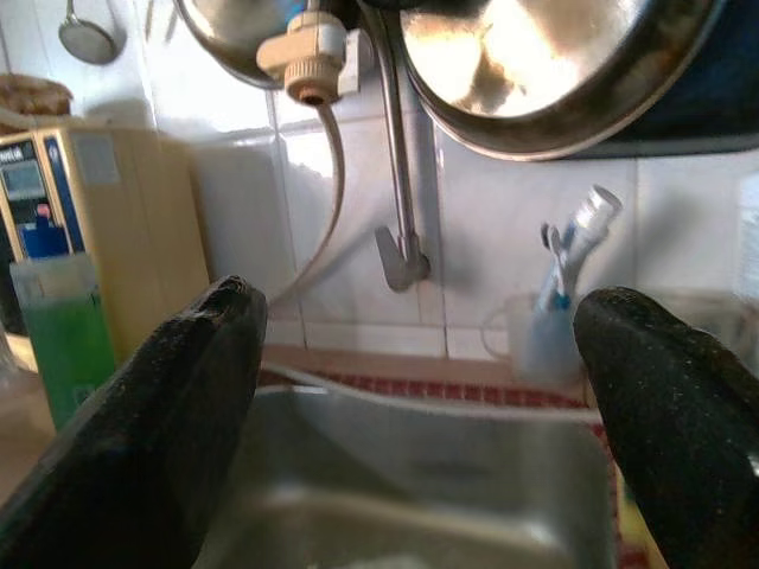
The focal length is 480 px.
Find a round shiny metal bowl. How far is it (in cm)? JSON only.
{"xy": [525, 80], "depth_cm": 37.7}
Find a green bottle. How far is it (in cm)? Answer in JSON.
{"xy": [56, 287], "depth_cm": 39.2}
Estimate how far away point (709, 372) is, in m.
0.07
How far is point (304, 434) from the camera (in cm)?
52.2
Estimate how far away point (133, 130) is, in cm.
49.9
